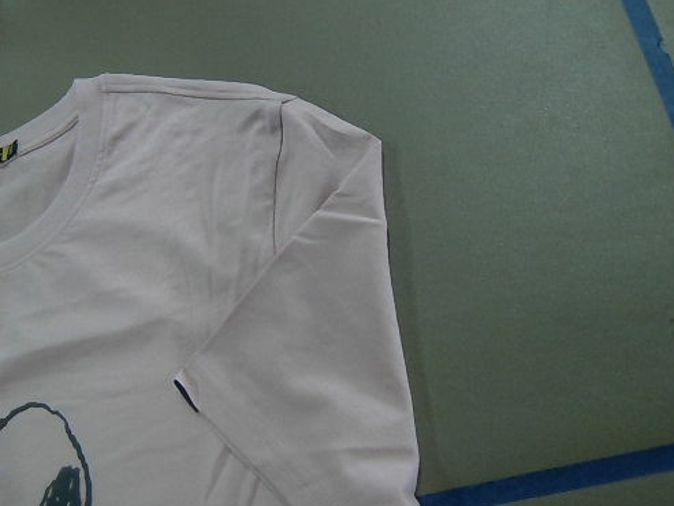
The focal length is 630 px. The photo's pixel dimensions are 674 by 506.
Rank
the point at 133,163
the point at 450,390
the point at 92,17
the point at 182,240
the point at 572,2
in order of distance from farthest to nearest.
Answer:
the point at 92,17
the point at 133,163
the point at 182,240
the point at 572,2
the point at 450,390

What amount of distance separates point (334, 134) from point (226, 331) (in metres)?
0.117

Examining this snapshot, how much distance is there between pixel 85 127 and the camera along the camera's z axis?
391mm

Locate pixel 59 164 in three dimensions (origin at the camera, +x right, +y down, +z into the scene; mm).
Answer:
(-171, -54, 392)

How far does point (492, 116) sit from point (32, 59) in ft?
1.012

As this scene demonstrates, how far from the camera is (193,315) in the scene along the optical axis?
0.335 metres

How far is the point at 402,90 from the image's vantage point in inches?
13.09

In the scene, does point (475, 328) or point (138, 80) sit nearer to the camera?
point (475, 328)

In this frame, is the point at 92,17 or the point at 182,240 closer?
the point at 182,240

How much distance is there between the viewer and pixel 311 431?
11.55 inches

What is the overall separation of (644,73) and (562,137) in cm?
4.7

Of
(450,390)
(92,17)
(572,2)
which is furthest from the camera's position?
(92,17)

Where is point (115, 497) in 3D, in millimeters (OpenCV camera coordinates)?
(-113, 125, 323)

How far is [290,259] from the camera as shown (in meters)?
0.323

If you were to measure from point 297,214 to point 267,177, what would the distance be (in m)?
0.030

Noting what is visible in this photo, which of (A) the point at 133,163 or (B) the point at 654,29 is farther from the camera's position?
(A) the point at 133,163

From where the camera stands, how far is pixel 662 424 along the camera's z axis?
25.6cm

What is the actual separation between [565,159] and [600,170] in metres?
0.017

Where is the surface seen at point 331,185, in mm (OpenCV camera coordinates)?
(-3, -35, 327)

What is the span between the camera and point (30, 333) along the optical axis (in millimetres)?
366

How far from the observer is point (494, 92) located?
316 millimetres

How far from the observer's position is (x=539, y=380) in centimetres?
27.5

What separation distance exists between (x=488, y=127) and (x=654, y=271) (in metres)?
0.102
